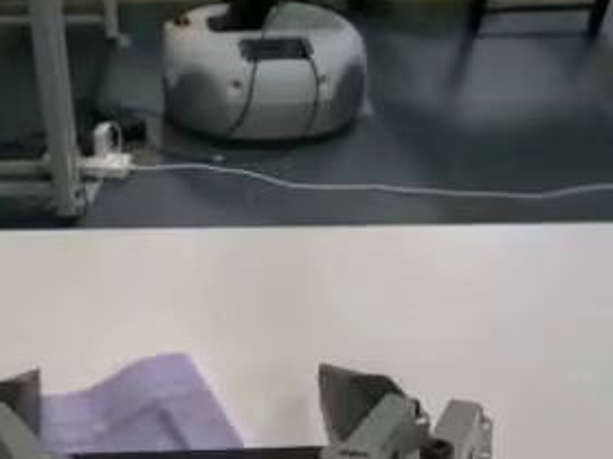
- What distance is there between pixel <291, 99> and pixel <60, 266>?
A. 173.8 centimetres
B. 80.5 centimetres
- A
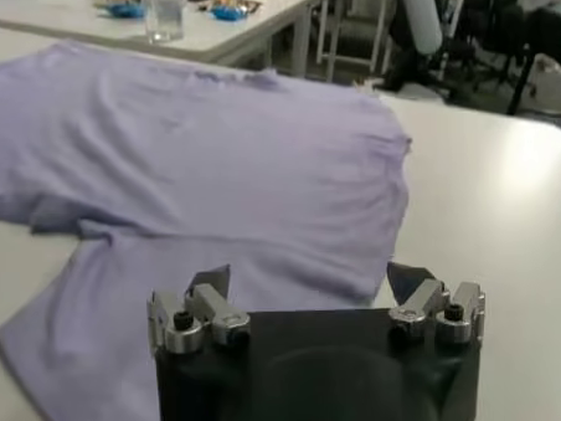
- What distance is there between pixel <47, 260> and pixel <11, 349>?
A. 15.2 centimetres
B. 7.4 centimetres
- B
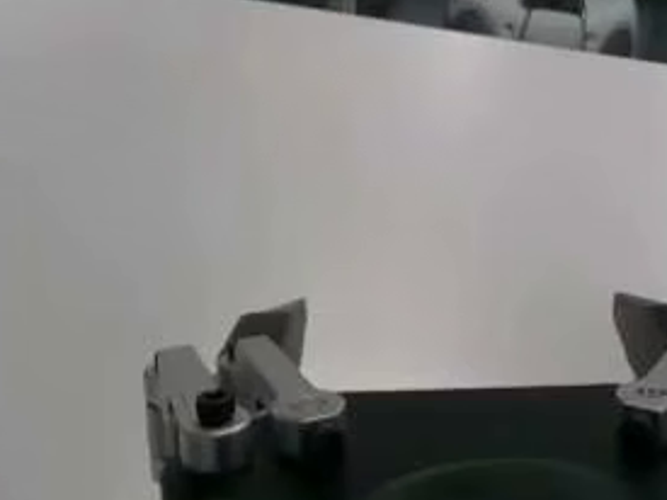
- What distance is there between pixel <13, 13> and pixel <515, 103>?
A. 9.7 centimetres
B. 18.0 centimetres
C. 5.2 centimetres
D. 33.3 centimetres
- D
